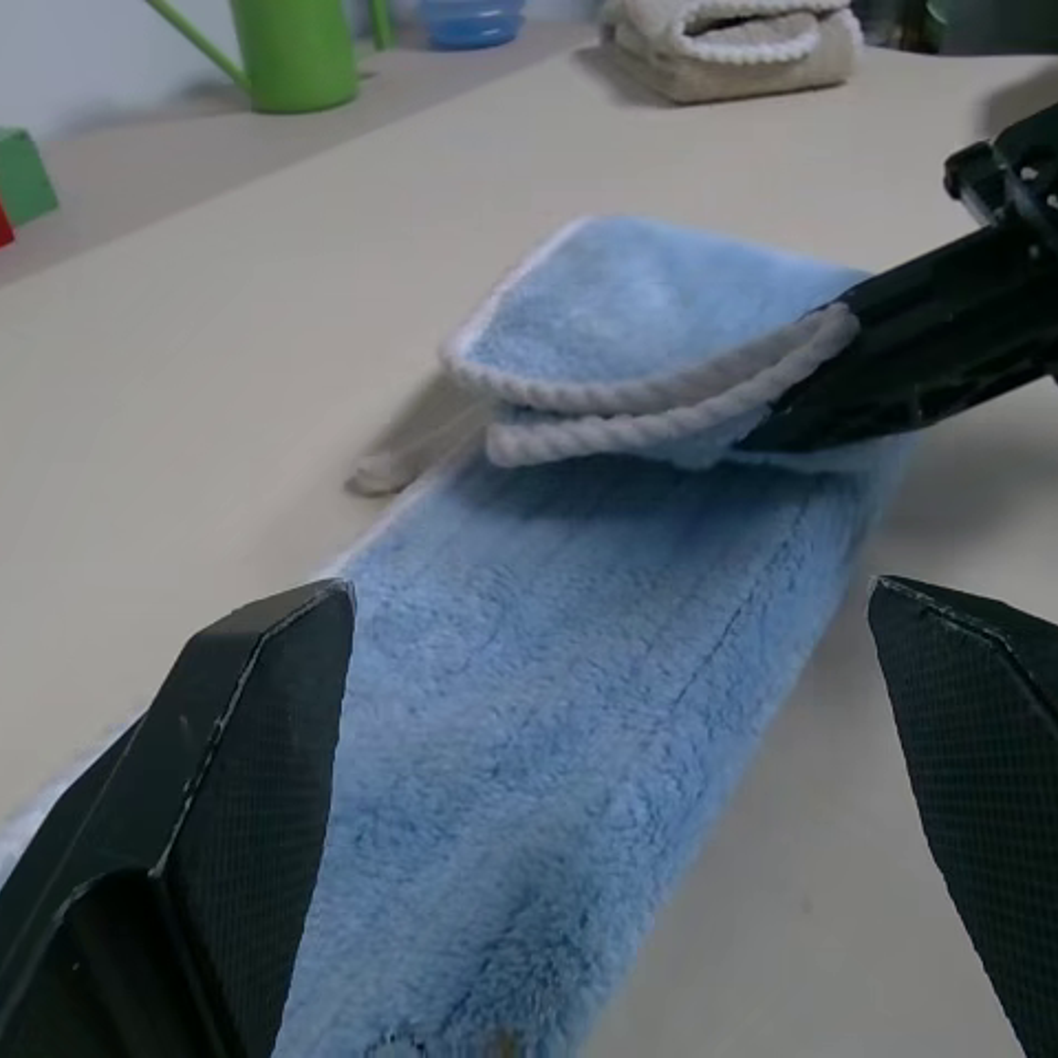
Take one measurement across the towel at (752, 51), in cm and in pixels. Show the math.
Actual size ≈ 16.6 cm
Opposite edges: (609, 51), (860, 51)
Apparent size = 860 − 609 = 251 px
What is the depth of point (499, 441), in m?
0.214
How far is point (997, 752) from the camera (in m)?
0.076
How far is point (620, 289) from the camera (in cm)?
25.2
